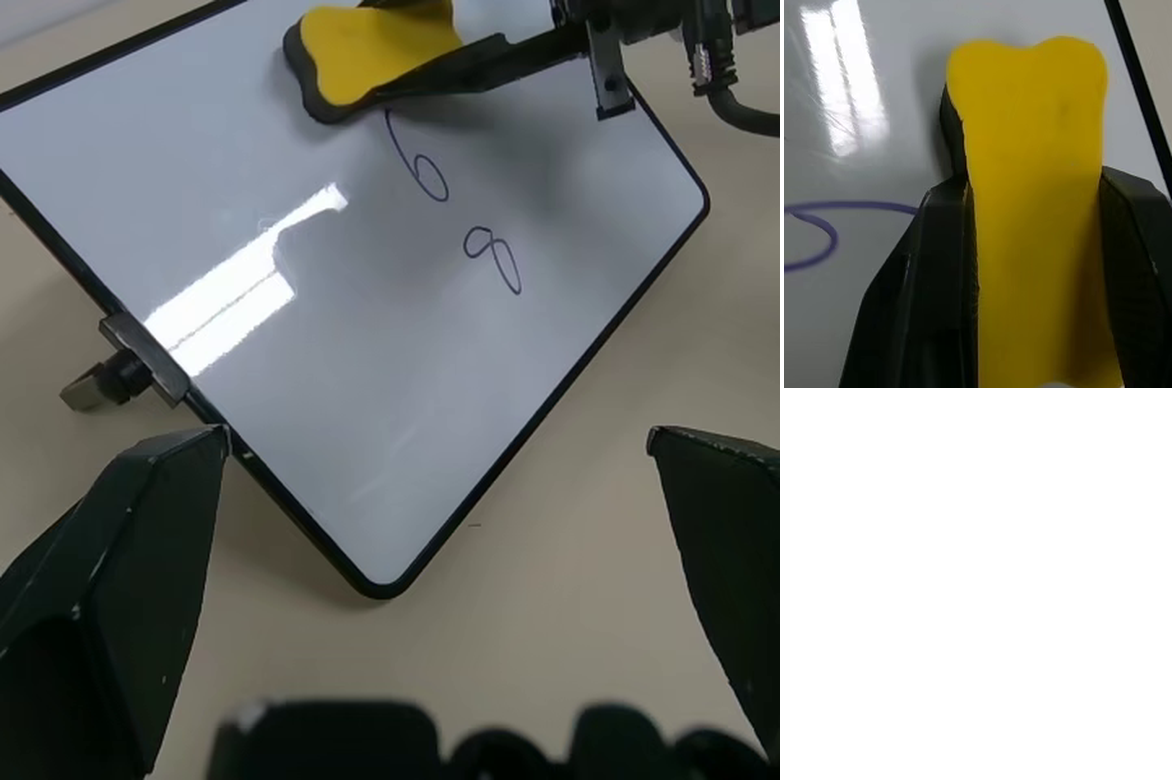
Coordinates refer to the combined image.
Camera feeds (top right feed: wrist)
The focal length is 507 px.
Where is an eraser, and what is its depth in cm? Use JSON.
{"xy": [1030, 173], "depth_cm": 9.2}
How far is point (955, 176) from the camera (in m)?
0.10
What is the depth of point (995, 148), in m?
0.09
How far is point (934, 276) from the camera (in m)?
0.07
